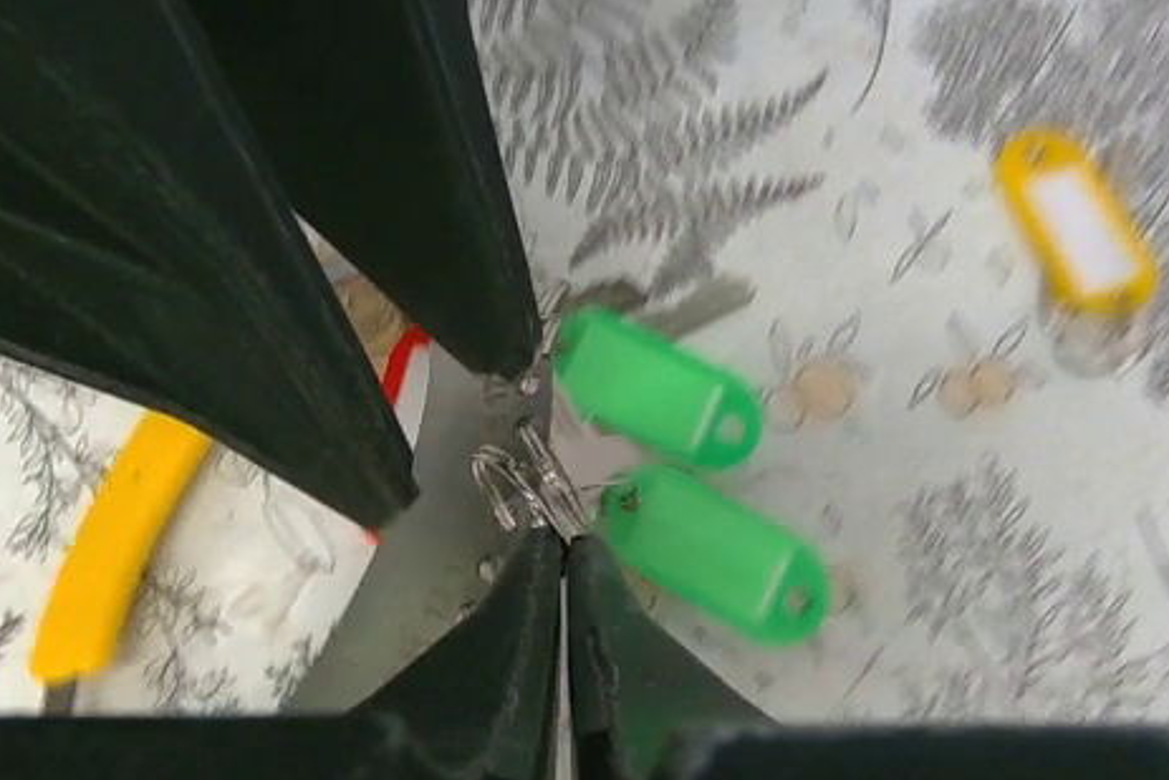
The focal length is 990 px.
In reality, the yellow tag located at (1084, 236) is 23 mm wide.
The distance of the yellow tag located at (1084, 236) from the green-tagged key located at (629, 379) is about 109 mm.
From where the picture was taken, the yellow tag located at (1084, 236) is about 217 mm away.
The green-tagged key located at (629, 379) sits 196 mm from the camera.
